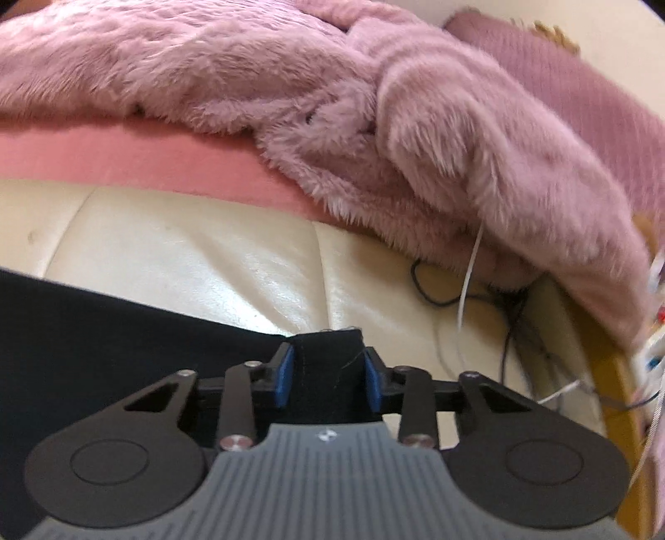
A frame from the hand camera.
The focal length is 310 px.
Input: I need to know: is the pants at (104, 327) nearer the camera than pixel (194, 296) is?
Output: yep
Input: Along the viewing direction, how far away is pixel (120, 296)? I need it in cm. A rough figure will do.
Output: ~15 cm
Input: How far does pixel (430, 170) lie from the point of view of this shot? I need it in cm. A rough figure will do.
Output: ~17 cm
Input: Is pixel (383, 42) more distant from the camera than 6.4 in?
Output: yep
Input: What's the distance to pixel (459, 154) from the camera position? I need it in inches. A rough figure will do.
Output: ~6 in
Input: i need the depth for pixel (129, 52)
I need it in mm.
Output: ~185 mm
